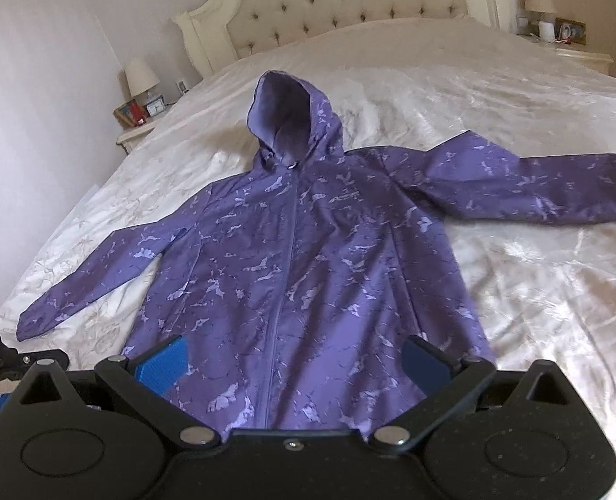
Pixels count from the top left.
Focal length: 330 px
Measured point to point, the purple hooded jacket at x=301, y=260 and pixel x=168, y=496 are 41.0 cm apart.
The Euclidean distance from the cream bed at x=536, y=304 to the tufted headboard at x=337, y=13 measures 167.4 cm.
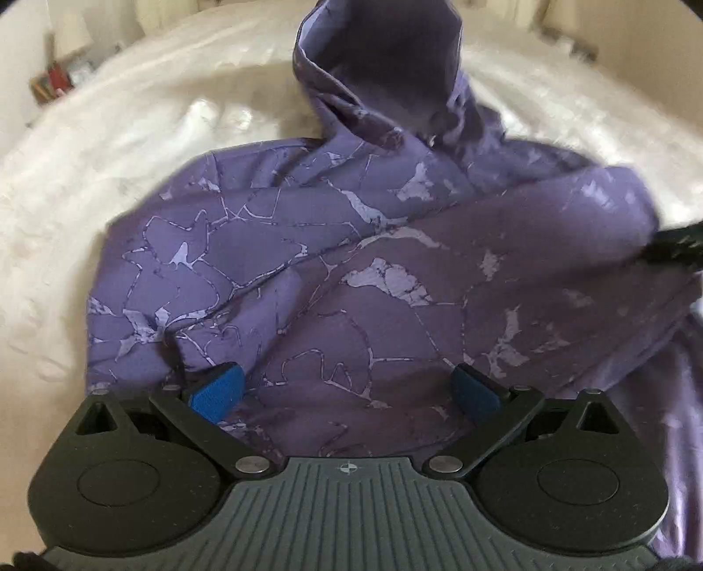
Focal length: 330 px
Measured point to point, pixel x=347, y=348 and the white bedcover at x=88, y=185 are 28.0 cm apart.
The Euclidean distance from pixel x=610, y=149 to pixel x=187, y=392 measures 49.2 cm.
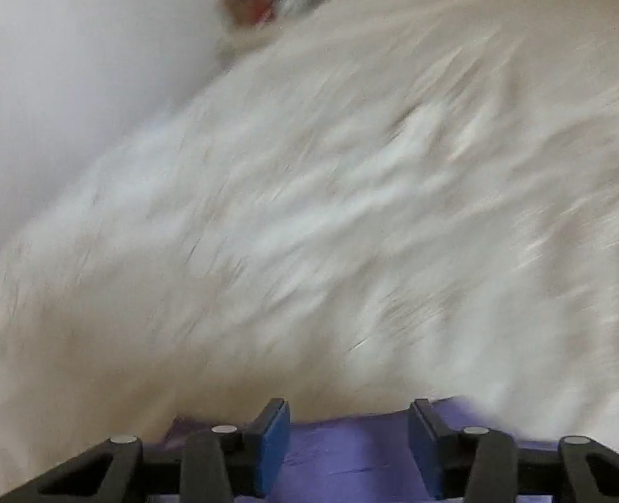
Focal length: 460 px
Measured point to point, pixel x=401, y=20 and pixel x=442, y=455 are 88.9 cm apart.
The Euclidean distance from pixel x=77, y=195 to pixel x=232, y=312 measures 40.8 cm.
